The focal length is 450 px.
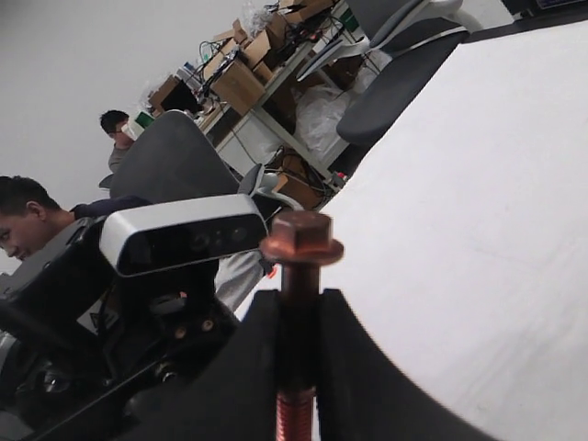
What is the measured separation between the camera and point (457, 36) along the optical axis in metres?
1.397

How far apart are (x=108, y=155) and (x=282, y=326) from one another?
3.508 m

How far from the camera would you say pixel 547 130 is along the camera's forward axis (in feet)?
1.354

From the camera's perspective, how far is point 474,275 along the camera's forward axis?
366 millimetres

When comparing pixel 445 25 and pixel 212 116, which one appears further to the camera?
pixel 212 116

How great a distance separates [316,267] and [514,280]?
0.285m

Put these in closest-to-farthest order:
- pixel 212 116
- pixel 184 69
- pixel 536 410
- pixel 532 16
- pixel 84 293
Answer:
1. pixel 84 293
2. pixel 536 410
3. pixel 532 16
4. pixel 212 116
5. pixel 184 69

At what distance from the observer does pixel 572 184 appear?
35.2 cm

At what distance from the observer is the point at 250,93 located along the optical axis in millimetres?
2060

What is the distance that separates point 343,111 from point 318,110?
15.3 centimetres

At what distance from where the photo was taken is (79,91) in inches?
125.10

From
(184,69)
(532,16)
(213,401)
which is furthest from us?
(184,69)

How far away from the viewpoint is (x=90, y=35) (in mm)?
3121

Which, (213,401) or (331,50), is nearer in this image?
(213,401)

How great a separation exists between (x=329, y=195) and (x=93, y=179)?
1.913m

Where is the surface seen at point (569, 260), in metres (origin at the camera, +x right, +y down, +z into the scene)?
(0.186, 0.042, 0.312)

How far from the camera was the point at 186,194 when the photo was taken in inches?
59.25

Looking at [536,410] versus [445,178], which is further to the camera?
[445,178]

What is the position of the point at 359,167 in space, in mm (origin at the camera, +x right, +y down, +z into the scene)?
(89, -46, 653)

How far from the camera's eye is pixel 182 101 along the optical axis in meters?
3.164

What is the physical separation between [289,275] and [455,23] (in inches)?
60.40

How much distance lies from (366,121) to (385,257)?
112.7 cm

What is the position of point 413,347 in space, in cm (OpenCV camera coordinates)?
(9.3, 11.9, 36.4)
